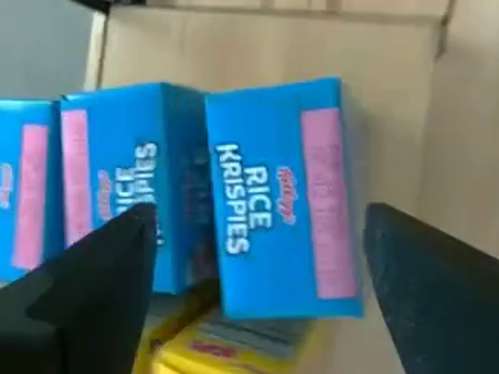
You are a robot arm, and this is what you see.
Straight-line distance from the fingertips of the gripper to the yellow box at x=225, y=364: at most 20 cm? Yes or no?
=> yes
Compared to the yellow box at x=225, y=364, is the blue cereal box at x=283, y=205 down or up on screen?
=> up
